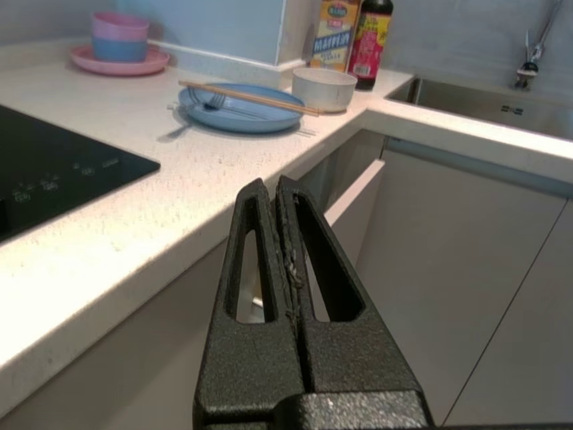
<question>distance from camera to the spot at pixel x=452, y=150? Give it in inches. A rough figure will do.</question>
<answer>32 inches</answer>
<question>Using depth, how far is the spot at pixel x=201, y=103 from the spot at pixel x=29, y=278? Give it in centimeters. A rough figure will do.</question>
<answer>46 centimeters</answer>
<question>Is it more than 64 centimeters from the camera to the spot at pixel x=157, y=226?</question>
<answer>No</answer>
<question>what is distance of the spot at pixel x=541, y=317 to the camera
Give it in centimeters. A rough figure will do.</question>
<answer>88 centimeters</answer>
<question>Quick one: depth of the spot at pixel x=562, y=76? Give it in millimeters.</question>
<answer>1184 millimeters</answer>
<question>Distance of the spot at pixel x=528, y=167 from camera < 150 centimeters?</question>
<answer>Yes</answer>
